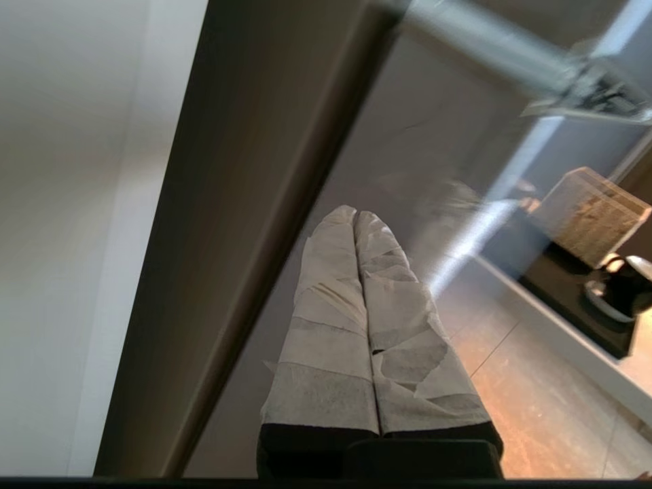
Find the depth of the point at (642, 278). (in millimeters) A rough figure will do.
Roughly 820 mm.
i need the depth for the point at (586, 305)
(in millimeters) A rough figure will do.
Roughly 821 mm.
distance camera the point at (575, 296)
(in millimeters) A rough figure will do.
Roughly 831 mm.
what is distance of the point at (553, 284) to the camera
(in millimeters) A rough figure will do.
Roughly 836 mm.
